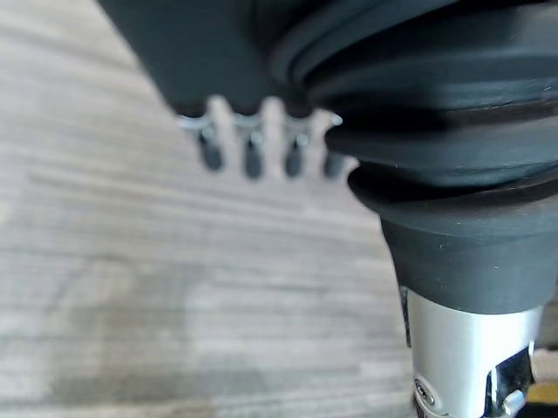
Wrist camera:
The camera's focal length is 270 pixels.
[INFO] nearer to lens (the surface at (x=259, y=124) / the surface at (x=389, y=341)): surface at (x=259, y=124)
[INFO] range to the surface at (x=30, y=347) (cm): 29.6
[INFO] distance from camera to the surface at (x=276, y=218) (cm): 50.5
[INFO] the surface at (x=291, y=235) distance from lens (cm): 50.2
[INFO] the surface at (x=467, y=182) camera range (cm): 7.2
